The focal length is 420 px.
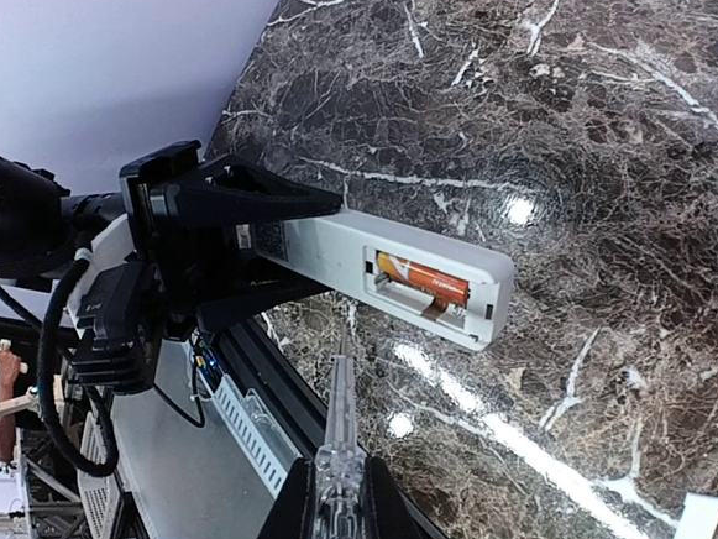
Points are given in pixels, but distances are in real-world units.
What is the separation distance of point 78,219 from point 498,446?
0.297 metres

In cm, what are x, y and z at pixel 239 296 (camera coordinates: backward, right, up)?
(-20.7, -6.0, -1.3)

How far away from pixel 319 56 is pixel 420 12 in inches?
5.93

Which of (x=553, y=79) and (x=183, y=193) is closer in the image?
(x=183, y=193)

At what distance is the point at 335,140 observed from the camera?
42.1 cm

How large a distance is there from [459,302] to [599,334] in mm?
132

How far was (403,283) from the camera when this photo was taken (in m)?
0.180

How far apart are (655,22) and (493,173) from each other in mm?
174

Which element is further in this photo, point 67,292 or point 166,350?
point 166,350

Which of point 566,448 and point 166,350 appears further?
point 166,350

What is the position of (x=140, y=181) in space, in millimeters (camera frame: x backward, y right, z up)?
(-177, -102, 41)

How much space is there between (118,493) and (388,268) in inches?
34.37

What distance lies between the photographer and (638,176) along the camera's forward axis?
0.223 m

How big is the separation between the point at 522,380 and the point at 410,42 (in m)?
0.320

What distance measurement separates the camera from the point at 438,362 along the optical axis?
0.988ft

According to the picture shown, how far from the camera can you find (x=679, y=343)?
193 millimetres

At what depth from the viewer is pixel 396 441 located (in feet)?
1.021

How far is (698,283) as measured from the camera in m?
0.190

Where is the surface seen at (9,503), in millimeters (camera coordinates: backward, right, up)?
(-2181, -2728, -1888)

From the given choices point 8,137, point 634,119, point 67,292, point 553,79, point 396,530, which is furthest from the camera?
point 8,137

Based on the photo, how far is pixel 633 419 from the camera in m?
0.203

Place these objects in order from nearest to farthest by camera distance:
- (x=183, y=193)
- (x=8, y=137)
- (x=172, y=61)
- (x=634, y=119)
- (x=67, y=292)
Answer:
(x=67, y=292) < (x=183, y=193) < (x=634, y=119) < (x=8, y=137) < (x=172, y=61)

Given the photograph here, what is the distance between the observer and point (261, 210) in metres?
0.187
